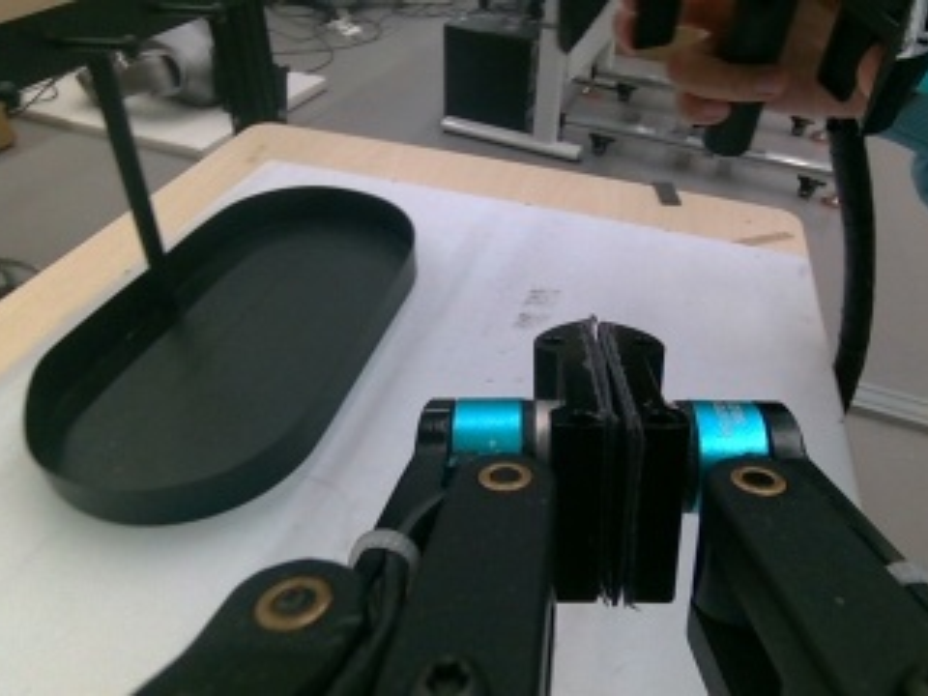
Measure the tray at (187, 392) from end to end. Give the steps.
Real size ≈ 28.3 cm
Edges: (65, 495), (407, 218)
Size in pixels = √((407 − 65)² + (495 − 218)²) = 440 px
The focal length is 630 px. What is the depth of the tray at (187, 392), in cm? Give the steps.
Distance from the camera = focal length × real size / size in pixels = 630 × 28.3 / 440 = 40.5 cm
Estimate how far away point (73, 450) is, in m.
0.334
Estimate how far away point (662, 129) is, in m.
2.216
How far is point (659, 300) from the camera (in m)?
0.479
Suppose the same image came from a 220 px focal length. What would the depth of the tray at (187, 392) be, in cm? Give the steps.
Distance from the camera = focal length × real size / size in pixels = 220 × 28.3 / 440 = 14.2 cm
